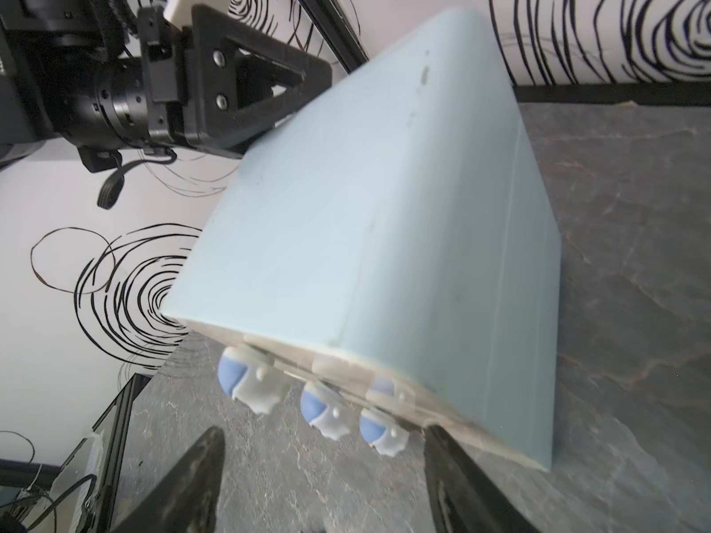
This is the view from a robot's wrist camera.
1. distance pixel (x=518, y=24) and pixel (x=391, y=245)
Answer in mm. Roughly is fine. Use a full sentence.
Measured in 3D, the distance from pixel (x=518, y=24) to pixel (x=391, y=245) is 346 mm.
2. distance pixel (x=213, y=268) and pixel (x=217, y=422)
Answer in mm. Roughly is fine. Use a full sentence.
Measured in 3D, the distance from pixel (x=213, y=268) to pixel (x=217, y=422) is 295 mm.
3. distance pixel (x=224, y=24) and pixel (x=510, y=252)
Answer in mm. Roughly is fine. Use a full sentence.
Measured in 3D, the distance from pixel (x=224, y=24) to pixel (x=510, y=252) is 182 mm.
